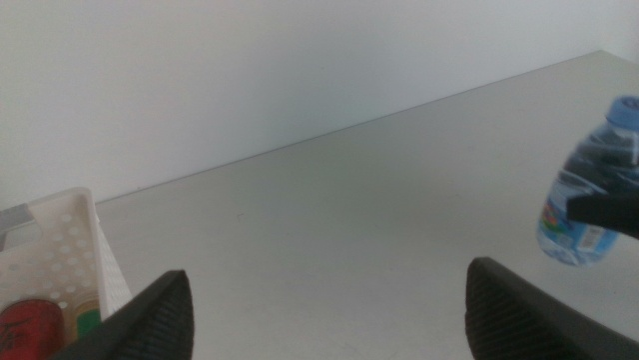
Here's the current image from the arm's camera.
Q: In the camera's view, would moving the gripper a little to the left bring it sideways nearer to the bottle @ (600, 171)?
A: no
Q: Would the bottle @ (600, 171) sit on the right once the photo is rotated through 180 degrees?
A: no
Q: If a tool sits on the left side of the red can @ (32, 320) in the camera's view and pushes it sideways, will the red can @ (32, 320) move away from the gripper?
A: no
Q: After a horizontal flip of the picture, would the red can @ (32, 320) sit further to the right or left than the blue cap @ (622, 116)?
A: right
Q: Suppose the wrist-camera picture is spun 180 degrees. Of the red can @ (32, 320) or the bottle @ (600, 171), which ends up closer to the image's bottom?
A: the bottle
